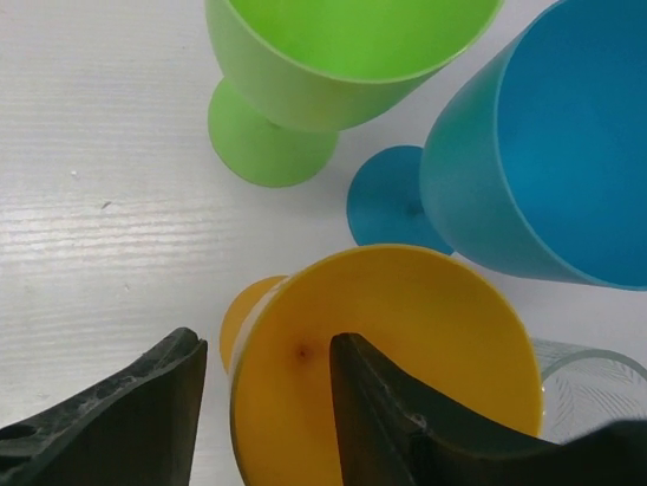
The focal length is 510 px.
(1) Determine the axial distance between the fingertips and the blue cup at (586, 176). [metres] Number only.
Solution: 0.077
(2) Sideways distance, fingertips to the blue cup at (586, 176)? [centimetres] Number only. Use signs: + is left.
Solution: -12.4
